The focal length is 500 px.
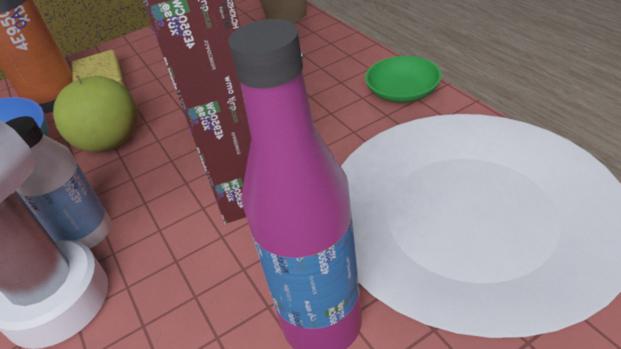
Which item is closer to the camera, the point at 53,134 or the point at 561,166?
the point at 561,166

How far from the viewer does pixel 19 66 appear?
1.912 feet

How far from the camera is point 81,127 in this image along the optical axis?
1.648 ft

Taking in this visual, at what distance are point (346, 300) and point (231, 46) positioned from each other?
180 mm

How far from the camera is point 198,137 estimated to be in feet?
1.255

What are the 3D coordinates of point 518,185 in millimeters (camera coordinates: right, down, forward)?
(183, 9, 436)

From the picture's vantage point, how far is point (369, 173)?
0.459m

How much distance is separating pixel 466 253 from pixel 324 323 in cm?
14.1

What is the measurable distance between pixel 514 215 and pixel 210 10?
288 mm

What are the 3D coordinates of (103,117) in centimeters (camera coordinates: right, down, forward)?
(-21.0, -5.8, 50.5)

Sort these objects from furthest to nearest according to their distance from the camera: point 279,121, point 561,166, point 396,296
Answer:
point 561,166 > point 396,296 > point 279,121

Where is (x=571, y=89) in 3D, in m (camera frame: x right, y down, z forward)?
(0.891, -0.290, 1.695)

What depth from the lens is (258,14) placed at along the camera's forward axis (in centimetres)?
76.2

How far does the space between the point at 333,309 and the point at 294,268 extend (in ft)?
0.172

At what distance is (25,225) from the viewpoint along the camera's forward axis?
1.118 ft

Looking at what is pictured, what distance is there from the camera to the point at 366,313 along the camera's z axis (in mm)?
368

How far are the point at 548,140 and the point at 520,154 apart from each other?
0.028 metres

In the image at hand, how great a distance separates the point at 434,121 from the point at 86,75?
0.439 meters

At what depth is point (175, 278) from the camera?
16.29 inches

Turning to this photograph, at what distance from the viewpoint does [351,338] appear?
34.7cm

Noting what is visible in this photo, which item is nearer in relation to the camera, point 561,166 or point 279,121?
point 279,121

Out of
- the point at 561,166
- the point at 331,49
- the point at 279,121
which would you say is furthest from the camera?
the point at 331,49

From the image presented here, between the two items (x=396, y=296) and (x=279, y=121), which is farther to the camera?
(x=396, y=296)
